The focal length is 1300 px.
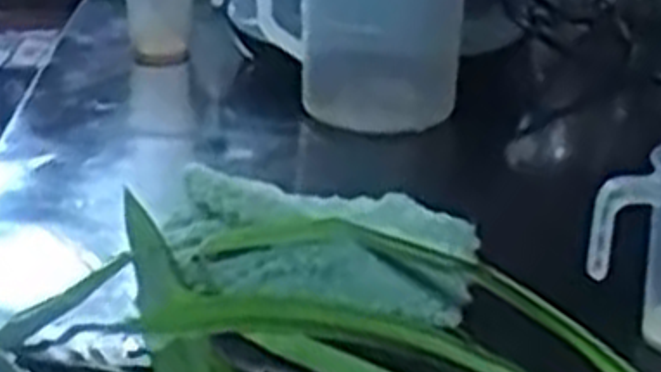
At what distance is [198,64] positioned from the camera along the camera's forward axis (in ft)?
3.13

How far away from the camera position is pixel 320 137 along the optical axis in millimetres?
821

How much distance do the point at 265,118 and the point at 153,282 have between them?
0.984 ft

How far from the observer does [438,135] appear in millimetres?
832

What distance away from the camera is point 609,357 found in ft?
1.52

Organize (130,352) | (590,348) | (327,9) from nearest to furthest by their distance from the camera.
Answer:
(590,348) → (130,352) → (327,9)

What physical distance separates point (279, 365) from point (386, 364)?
5.0cm

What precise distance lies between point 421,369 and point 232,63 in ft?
1.52

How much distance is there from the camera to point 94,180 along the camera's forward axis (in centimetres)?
72.6

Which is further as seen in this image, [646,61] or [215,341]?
[646,61]

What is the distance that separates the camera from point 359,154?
80.1 cm

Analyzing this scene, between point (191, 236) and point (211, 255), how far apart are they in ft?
0.10

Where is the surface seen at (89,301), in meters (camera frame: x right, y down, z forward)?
(-0.109, 0.053, 0.587)

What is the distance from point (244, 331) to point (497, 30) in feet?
1.42

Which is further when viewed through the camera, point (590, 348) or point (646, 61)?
point (646, 61)

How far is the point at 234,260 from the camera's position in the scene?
1.934 feet

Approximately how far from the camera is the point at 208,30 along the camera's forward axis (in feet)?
3.12

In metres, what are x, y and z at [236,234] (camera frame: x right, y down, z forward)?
(-0.044, 0.022, 0.603)

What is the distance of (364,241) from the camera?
580mm

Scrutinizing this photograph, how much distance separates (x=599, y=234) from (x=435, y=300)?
78mm

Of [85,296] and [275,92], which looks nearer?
[85,296]

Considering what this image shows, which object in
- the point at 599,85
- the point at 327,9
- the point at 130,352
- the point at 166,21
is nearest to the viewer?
the point at 130,352

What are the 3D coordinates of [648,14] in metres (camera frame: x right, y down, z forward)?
(0.264, -0.142, 1.091)
